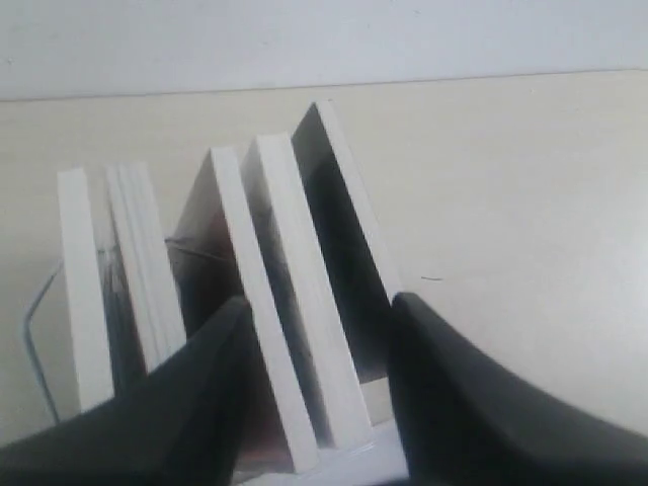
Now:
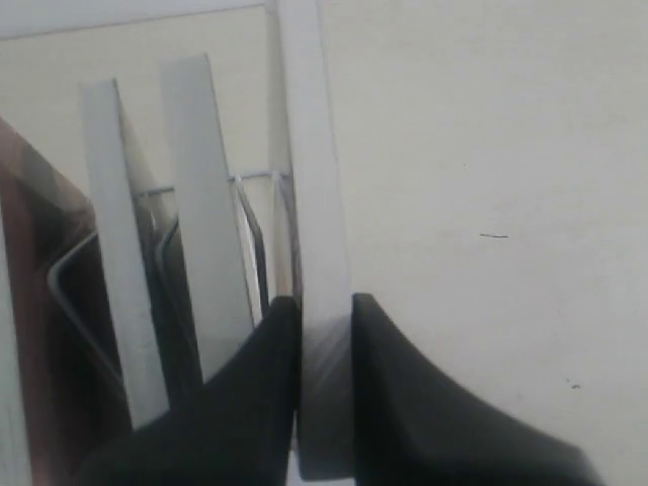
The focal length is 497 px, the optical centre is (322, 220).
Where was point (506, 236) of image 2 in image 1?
[442, 280]
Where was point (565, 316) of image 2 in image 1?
[489, 343]
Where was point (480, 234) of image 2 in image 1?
[423, 278]
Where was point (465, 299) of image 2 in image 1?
hidden
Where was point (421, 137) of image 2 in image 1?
[374, 200]
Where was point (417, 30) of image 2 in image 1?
[366, 117]
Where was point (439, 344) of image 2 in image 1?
hidden
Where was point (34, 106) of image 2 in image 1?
[39, 160]
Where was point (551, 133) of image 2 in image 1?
[468, 201]
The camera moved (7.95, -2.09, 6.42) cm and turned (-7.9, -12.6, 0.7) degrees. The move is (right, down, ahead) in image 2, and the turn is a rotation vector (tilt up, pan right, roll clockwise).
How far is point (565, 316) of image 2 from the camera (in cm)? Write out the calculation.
Match in image 1: (489, 343)
Lens distortion: small
Without the rotation = (489, 343) rotated by (7.9, 12.6, -0.7) degrees = (618, 278)
Shift in x = 618 - 565 = 53 px
Pixels from centre = 618 - 322 = 296 px
Depth = (focal length * move right - pixels from centre * move ahead) / shift = (497 * 7.95 - 296 * 6.42) / 53 = (3951.15 - 1900.32) / 53 = 2050.83 / 53 = 38.7 cm
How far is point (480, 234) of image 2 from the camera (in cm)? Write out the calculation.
Match in image 1: (423, 278)
Lens distortion: small
Without the rotation = (423, 278) rotated by (7.9, 12.6, -0.7) degrees = (544, 209)
Shift in x = 544 - 480 = 64 px
Pixels from centre = 544 - 322 = 222 px
Depth = (focal length * move right - pixels from centre * move ahead) / shift = (497 * 7.95 - 222 * 6.42) / 64 = (3951.15 - 1425.24) / 64 = 2525.91 / 64 = 39.5 cm
